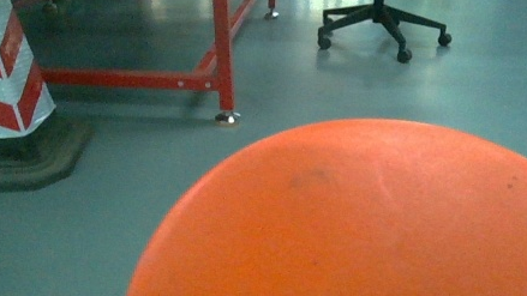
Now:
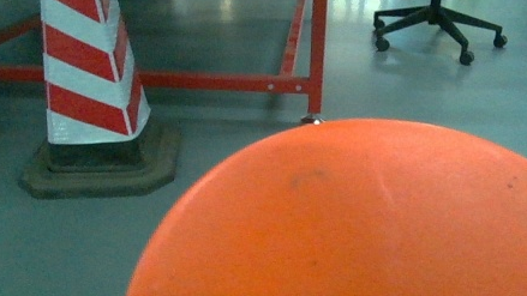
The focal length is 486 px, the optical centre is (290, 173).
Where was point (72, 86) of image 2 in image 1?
out of view
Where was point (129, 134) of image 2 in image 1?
[21, 130]
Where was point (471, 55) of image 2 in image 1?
[408, 53]
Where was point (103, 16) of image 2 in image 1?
out of view
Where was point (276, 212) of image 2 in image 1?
moved
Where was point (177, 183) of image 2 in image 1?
[71, 179]
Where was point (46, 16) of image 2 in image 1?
out of view
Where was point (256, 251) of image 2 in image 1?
moved
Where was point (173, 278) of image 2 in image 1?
on the gripper
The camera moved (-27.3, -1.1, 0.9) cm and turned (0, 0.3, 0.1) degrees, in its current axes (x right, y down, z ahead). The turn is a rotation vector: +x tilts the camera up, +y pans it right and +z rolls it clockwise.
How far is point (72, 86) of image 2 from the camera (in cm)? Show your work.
In image 1: out of view, so can't triangulate
Depth ≈ 110.1 cm
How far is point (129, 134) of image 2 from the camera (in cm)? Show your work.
In image 1: (21, 130)
Lens distortion: small
Corrected for the turn = (21, 130) rotated by (0, -0.3, -0.1) degrees = (18, 130)
Parallax in x = 18 - 129 = -111 px
Pixels from centre = 18 - 290 = -272 px
Depth = (focal length · move right - pixels from centre · move ahead) / parallax = (486 · (-27.3) - (-272) · 0.9) / (-111) = (-13267.8 - (-244.8)) / (-111) = -13023 / (-111) = 117.3 cm
